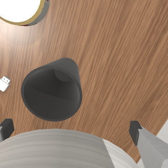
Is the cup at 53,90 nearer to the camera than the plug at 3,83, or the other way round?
the cup

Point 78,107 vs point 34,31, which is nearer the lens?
point 78,107

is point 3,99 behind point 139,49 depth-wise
yes

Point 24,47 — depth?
238 mm

